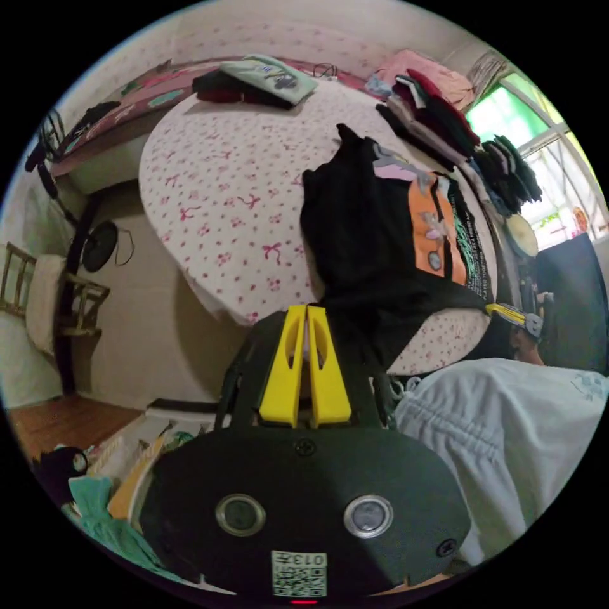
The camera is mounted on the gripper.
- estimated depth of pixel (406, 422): 9.1 in
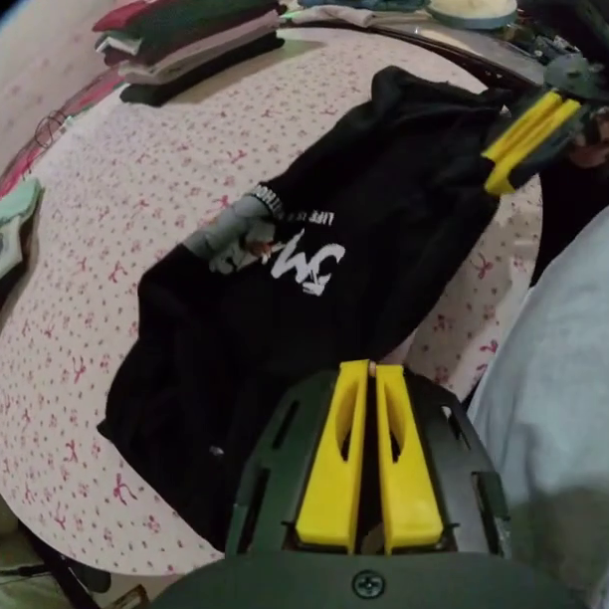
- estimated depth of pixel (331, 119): 16.3 in
